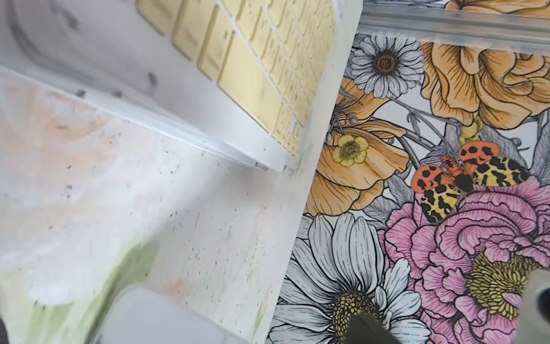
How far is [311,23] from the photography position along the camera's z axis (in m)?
0.206

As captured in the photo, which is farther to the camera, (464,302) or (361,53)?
(361,53)

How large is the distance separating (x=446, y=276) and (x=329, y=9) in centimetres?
56.1

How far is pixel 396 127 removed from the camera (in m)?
0.712

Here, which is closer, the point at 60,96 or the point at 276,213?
the point at 60,96

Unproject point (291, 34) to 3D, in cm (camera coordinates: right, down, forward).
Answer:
(0.7, -6.4, 17.6)

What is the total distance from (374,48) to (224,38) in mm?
679

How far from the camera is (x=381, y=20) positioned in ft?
2.329

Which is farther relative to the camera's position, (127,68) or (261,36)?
(261,36)

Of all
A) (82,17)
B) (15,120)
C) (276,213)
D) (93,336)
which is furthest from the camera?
(276,213)

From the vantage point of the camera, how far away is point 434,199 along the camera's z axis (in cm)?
69.3

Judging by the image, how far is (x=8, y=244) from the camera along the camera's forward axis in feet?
0.270

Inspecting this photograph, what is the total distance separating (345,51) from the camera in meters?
0.583

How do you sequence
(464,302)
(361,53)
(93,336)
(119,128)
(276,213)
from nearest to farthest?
(119,128), (93,336), (276,213), (464,302), (361,53)

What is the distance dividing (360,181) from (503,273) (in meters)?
0.235

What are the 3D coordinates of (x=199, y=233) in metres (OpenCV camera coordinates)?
(-0.047, 0.036, 0.214)

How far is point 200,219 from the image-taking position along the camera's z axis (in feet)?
0.682

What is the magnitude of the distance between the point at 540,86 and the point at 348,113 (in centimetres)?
28.0

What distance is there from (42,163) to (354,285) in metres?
0.675

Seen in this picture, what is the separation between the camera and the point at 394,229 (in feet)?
2.298

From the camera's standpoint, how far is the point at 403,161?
70.5 cm

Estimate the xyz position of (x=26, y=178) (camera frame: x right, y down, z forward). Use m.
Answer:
(-0.067, 0.002, 0.082)

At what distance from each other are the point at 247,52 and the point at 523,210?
667 millimetres
